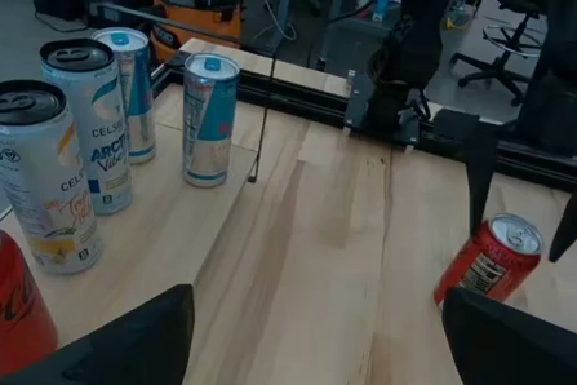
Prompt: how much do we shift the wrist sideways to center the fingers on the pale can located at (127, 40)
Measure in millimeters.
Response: left: 171

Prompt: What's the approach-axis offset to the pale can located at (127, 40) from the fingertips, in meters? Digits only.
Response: 0.344

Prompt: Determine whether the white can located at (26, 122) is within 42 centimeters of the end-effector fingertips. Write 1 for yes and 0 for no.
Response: 1

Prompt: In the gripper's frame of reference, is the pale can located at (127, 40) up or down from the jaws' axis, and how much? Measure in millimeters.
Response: up: 96

